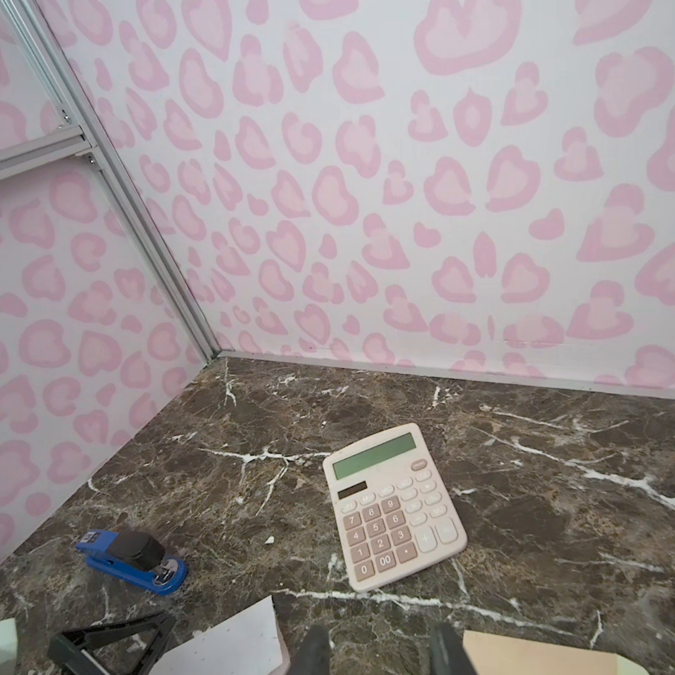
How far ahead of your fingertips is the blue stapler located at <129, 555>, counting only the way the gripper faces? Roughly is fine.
The blue stapler located at <129, 555> is 25 centimetres ahead.
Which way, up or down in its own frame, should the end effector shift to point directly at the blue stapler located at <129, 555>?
To aim directly at the blue stapler located at <129, 555>, the end effector must shift, in its own frame, down.
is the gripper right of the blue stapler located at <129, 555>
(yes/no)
Yes
